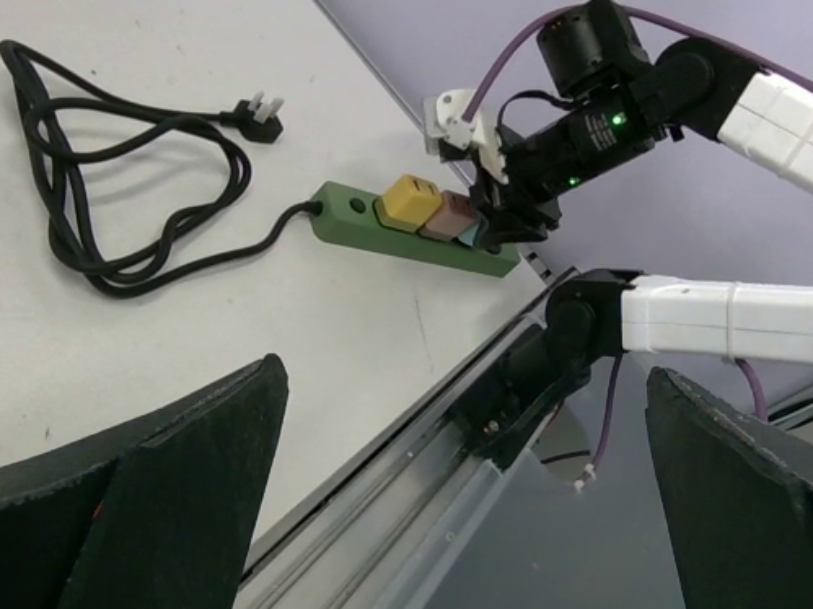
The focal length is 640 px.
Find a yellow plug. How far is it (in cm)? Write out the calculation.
Location: (411, 201)
Opposite edges: (386, 226), (430, 182)
Apparent span = √((430 − 386)² + (226 − 182)²) = 62 px
Physical span ≈ 5.4 cm
Distance = focal length × physical span / apparent span = 640 × 5.4 / 62 = 55.7 cm
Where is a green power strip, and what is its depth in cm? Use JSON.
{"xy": [349, 223], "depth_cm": 53.5}
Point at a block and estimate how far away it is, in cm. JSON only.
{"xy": [457, 215], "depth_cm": 58.4}
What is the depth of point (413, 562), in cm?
41.8
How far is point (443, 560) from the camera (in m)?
0.435
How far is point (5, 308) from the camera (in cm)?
33.5
